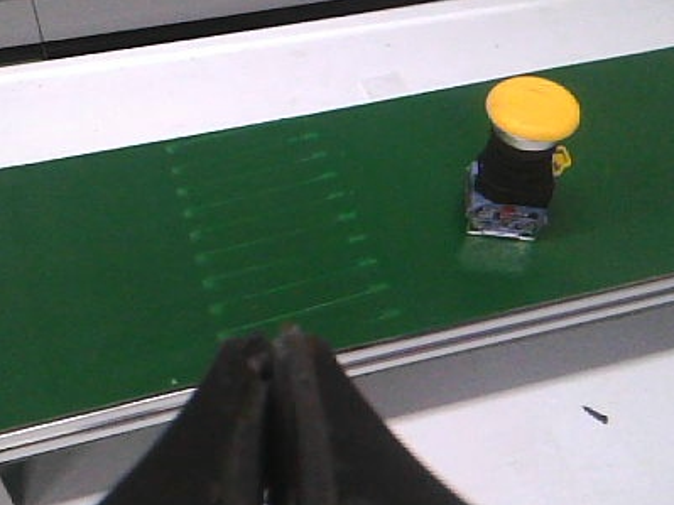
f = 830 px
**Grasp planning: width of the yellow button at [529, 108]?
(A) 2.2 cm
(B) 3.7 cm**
(B) 3.7 cm

